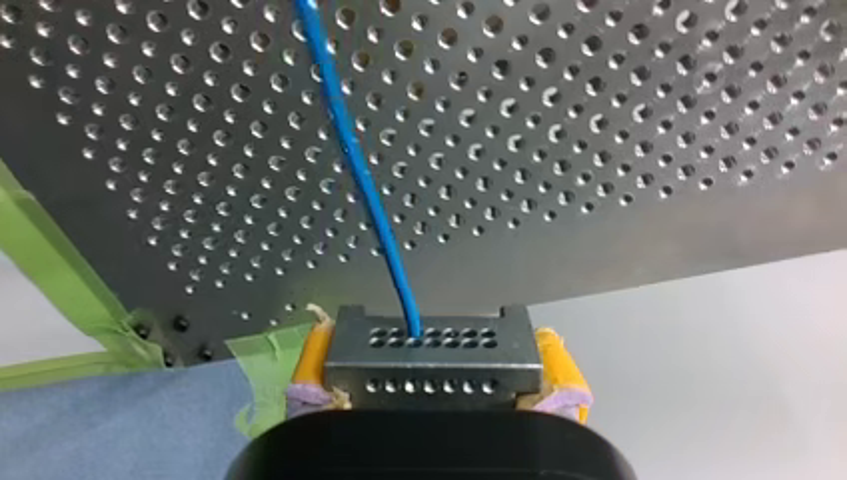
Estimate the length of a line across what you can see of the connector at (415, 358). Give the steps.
Real size ≈ 3.7 cm
Endpoints: (326, 358), (540, 358)
Size in pixels = 540 − 326 = 214 px
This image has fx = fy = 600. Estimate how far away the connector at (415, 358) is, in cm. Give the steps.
Depth = focal length × real size ÷ size in pixels = 600 × 3.7 ÷ 214 = 10.4 cm
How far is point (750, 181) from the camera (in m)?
0.295
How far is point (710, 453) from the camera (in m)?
0.472
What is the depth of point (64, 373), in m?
0.426
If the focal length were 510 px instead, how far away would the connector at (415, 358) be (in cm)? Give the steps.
Depth = focal length × real size ÷ size in pixels = 510 × 3.7 ÷ 214 = 8.8 cm
